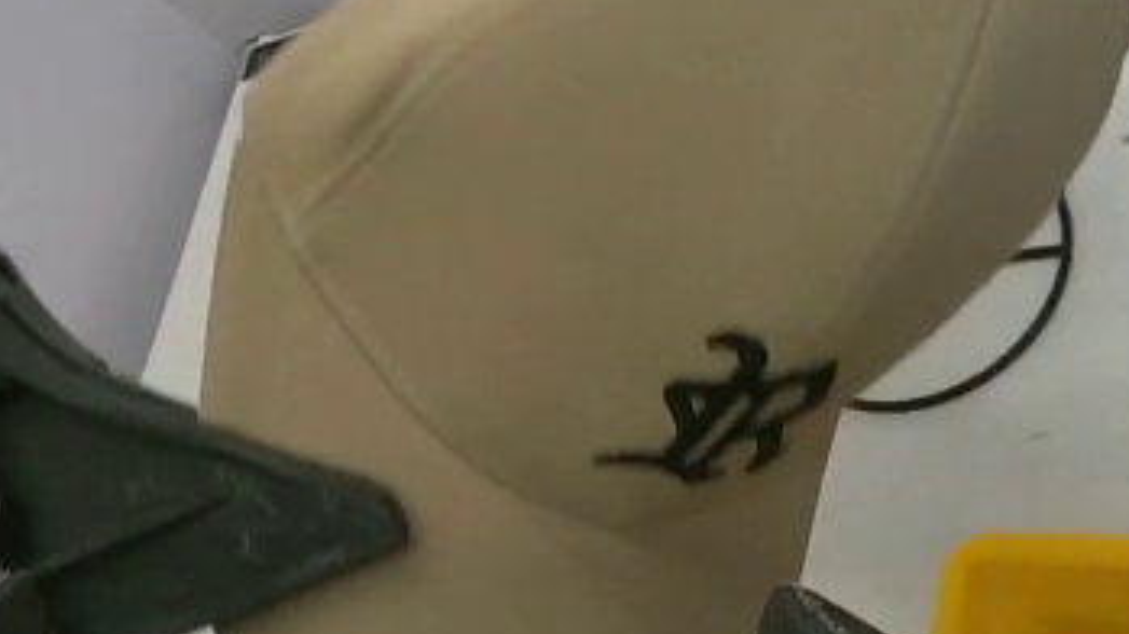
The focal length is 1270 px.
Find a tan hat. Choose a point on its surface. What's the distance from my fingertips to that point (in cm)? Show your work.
Where the fingertips would meet: at (399, 610), depth: about 14.9 cm
Tan hat: at (687, 124), depth: about 20.8 cm
Forward = object depth - fingertip depth = 20.8 - 14.9 = 5.9 cm
Right of the fingertips: about 4.5 cm
Down from the fingertips: about -7.3 cm
Straight-line distance = sqrt(forward^2 + right^2 + down^2) = sqrt(5.9^2 + 4.5^2 + (-7.3)^2) = 10.4 cm
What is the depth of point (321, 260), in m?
0.250
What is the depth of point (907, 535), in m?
0.556
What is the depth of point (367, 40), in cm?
23.4
